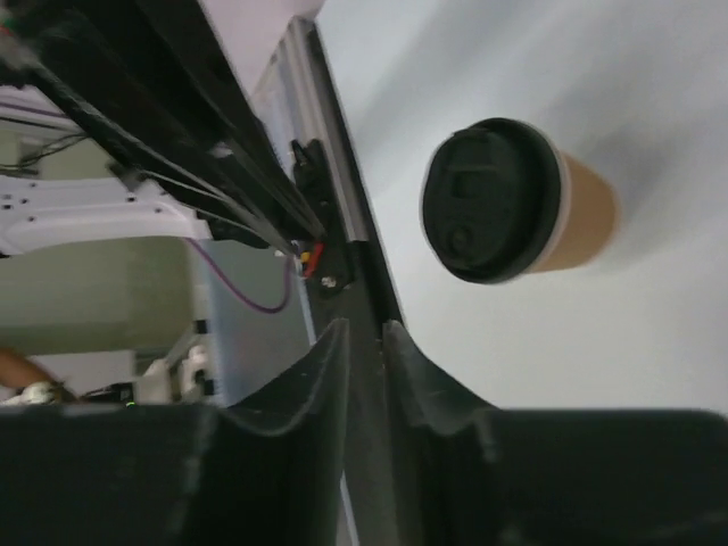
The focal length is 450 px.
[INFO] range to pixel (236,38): 65.1 centimetres
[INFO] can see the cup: 1
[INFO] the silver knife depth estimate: not in this picture
